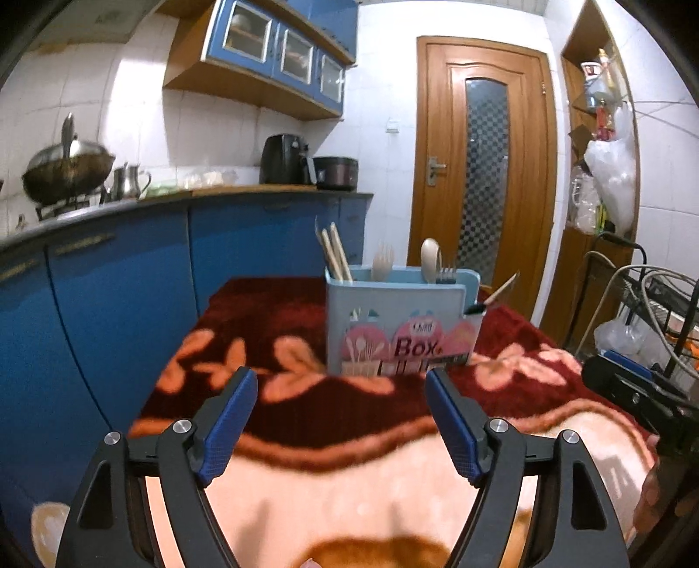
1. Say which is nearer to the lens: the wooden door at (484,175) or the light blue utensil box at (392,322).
light blue utensil box
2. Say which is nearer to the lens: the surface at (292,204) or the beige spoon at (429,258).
beige spoon at (429,258)
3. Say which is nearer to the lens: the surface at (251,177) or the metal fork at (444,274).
metal fork at (444,274)
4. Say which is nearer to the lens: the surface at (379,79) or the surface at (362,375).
surface at (362,375)
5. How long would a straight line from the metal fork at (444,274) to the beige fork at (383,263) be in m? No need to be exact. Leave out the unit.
0.08
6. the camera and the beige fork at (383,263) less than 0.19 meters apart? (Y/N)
N
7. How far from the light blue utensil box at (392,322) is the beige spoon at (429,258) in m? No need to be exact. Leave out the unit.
0.10
